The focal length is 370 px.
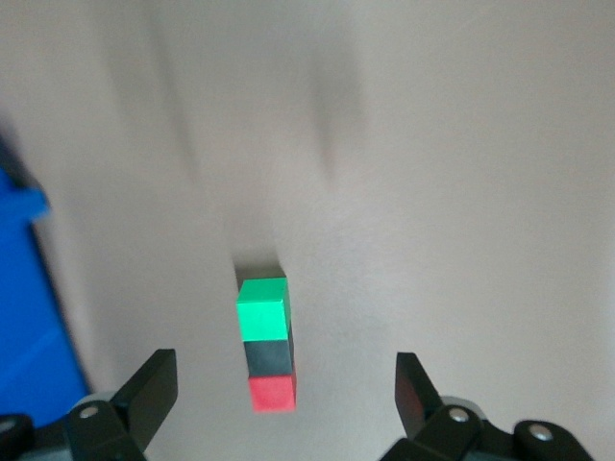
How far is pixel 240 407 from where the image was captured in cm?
32.7

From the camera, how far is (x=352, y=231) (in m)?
0.276

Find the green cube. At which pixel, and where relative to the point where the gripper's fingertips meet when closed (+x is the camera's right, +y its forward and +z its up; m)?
(262,309), offset (-0.021, 0.081, 0.013)

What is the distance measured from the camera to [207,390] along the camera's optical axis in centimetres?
32.1

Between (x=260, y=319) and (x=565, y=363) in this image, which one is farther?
(x=565, y=363)

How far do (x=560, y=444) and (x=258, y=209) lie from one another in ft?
0.709

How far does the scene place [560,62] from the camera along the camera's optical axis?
9.52 inches

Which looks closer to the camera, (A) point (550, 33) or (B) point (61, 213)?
(A) point (550, 33)

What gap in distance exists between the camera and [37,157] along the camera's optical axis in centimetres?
25.6

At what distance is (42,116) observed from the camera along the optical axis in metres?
0.247

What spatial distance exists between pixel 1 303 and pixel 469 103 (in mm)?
331

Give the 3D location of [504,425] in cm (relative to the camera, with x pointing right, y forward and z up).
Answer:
(17.3, 32.9, -17.1)

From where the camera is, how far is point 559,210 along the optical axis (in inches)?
10.83

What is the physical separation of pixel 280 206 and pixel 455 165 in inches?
5.05

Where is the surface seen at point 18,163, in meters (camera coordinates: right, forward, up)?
(-0.203, 0.257, 0.049)

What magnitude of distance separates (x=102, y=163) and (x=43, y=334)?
133 mm

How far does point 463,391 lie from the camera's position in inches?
12.57

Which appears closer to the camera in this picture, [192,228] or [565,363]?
[192,228]
